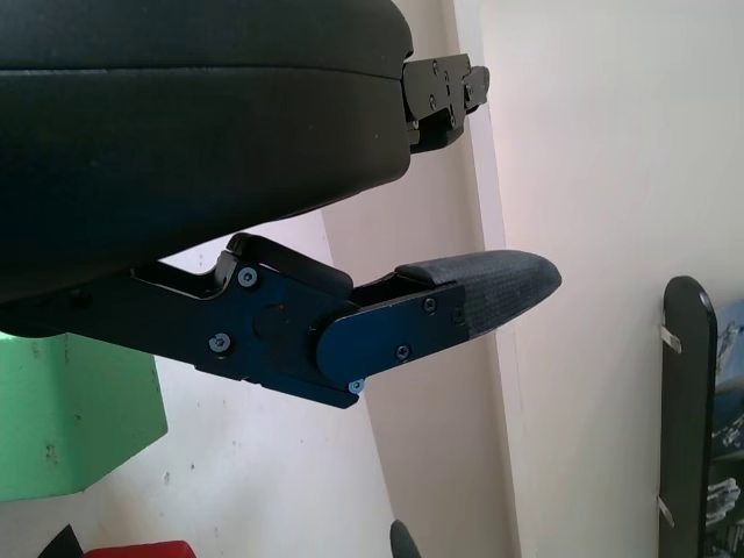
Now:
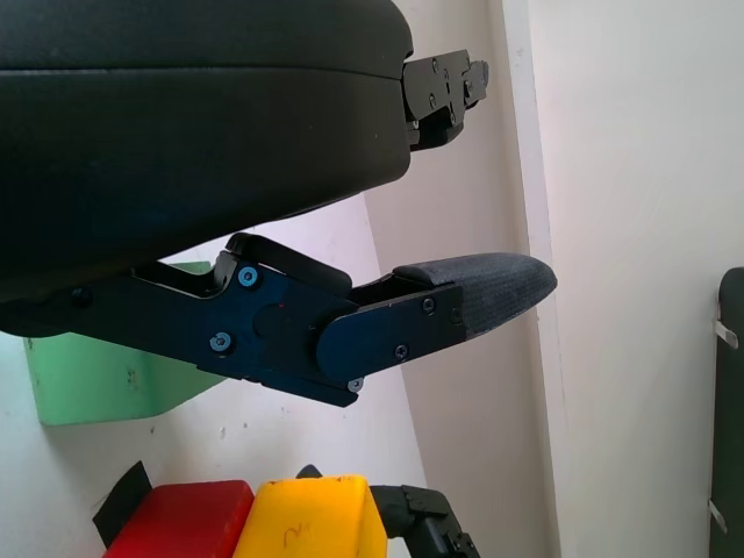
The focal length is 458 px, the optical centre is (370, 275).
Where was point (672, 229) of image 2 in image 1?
[619, 240]
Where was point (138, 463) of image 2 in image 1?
[67, 527]
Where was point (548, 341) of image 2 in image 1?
[504, 351]
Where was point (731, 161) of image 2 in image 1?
[671, 174]
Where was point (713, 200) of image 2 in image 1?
[655, 212]
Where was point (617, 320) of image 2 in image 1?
[570, 328]
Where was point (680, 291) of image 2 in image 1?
[628, 299]
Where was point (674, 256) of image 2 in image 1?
[622, 265]
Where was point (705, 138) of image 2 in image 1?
[646, 152]
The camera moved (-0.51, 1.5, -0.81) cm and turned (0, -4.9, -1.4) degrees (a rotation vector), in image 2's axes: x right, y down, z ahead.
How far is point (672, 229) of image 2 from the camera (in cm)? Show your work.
In image 1: (619, 240)
Lens distortion: small
With the camera's turn undone = (619, 240) rotated by (0, 4.9, 1.4) degrees = (673, 245)
Shift in y = 245 - 229 = 16 px
Pixels from centre = 245 - 275 = -30 px
Depth = (focal length * move down - pixels from centre * move ahead) / shift = (458 * 1.5 - (-30) * (-0.81)) / 16 = (687 - 24.3) / 16 = 662.7 / 16 = 41.4 cm
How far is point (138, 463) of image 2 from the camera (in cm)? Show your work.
In image 1: (67, 527)
Lens distortion: small
With the camera's turn undone = (67, 527) rotated by (0, 4.9, 1.4) degrees = (115, 508)
Shift in y = 508 - 463 = 45 px
Pixels from centre = 508 - 275 = 233 px
Depth = (focal length * move down - pixels from centre * move ahead) / shift = (458 * 1.5 - 233 * (-0.81)) / 45 = (687 - (-188.73)) / 45 = 875.73 / 45 = 19.5 cm
